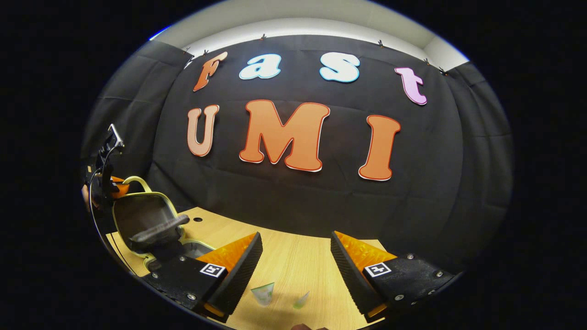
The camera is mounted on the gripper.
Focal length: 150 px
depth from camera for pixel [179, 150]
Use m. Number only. 0.678
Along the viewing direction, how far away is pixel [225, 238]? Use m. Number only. 0.560
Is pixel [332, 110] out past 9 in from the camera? yes
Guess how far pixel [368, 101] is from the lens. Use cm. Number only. 45.7
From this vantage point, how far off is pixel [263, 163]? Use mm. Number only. 603
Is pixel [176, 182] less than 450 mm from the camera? no
